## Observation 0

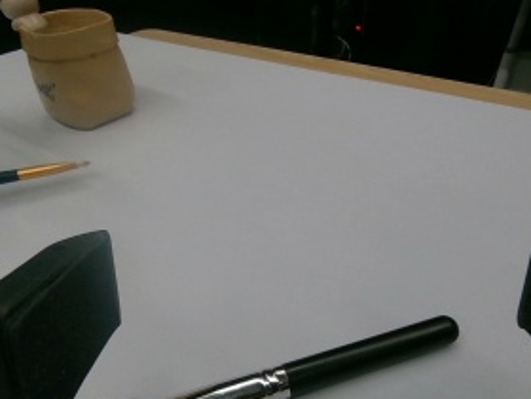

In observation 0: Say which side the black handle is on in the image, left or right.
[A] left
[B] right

B

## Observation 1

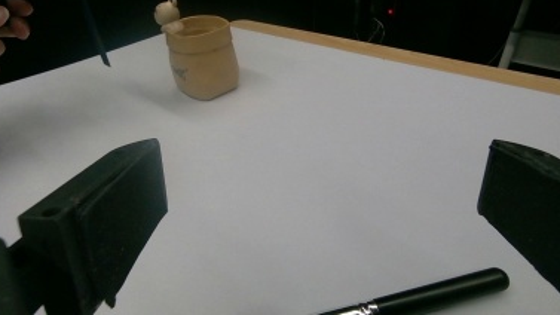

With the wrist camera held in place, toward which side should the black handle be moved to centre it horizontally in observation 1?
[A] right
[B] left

B

